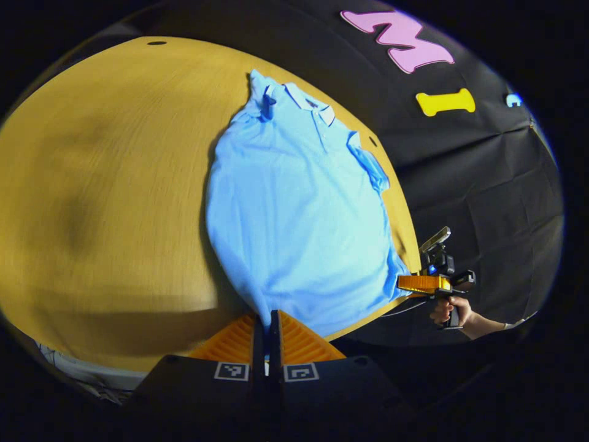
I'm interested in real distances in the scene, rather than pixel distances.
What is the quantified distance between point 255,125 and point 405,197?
0.892 m

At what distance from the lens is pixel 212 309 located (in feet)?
0.404

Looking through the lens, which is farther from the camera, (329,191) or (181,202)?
(329,191)

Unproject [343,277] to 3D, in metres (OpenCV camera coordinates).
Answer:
(0.066, 0.082, 0.242)

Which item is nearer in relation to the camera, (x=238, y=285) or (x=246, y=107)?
(x=238, y=285)

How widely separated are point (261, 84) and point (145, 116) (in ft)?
0.846

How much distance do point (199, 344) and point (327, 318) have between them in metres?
0.143

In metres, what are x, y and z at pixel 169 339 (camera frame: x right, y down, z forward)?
(-0.083, 0.094, 0.091)

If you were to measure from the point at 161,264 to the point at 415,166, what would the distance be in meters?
1.079

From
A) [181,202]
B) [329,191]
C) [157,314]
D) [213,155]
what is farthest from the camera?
[329,191]

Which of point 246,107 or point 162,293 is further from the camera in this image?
point 246,107

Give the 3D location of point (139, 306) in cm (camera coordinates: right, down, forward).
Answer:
(-9.9, 6.4, 8.7)

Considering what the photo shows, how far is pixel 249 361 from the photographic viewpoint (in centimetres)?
6.7

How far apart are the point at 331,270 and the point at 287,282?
73 millimetres

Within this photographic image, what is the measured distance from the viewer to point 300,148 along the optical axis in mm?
275

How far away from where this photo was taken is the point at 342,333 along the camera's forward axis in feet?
0.702

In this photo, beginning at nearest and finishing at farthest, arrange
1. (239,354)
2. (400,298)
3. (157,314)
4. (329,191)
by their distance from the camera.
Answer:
(239,354) < (157,314) < (329,191) < (400,298)

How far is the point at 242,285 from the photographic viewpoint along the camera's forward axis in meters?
0.130

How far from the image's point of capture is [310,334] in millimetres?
100

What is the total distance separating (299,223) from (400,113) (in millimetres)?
765

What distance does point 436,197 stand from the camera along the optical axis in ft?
2.571

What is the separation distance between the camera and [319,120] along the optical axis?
0.388 metres

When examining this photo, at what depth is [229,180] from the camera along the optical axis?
0.549 ft
